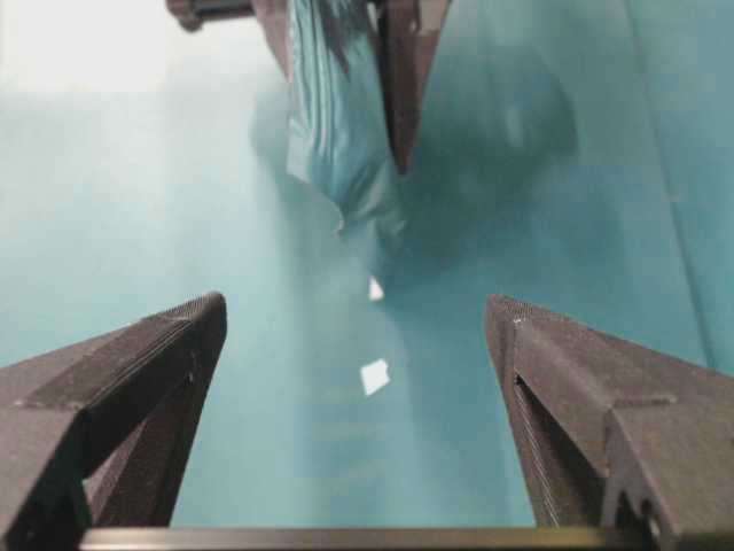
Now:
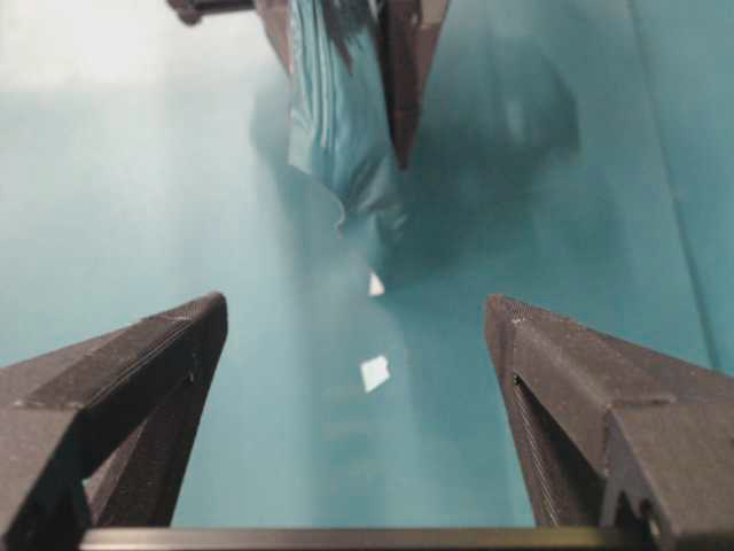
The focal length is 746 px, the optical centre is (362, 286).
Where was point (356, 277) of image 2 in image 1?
[355, 281]
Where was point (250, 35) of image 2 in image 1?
[251, 41]
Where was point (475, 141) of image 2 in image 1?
[474, 145]
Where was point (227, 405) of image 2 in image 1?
[229, 408]
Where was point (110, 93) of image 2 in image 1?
[112, 98]
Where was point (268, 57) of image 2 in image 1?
[269, 64]
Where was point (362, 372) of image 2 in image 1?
[362, 375]
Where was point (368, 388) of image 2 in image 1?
[368, 391]
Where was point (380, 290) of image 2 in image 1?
[379, 295]
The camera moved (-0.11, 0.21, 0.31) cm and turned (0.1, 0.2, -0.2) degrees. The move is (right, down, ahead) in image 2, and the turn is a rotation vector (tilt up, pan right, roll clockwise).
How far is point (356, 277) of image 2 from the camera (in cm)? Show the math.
Same point in image 1: (355, 281)
Lens distortion: small
Corrected for the turn = (355, 281) rotated by (-0.1, -0.2, 0.2) degrees = (352, 282)
Parallax in y = 282 − 277 = 5 px, too small to triangulate
Estimated depth ≈ 35.8 cm
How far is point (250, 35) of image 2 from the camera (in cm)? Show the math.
Same point in image 1: (251, 41)
Lens distortion: small
Corrected for the turn = (251, 41) rotated by (-0.1, -0.2, 0.2) degrees = (249, 42)
Parallax in y = 42 − 35 = 7 px, too small to triangulate
Estimated depth ≈ 39.1 cm
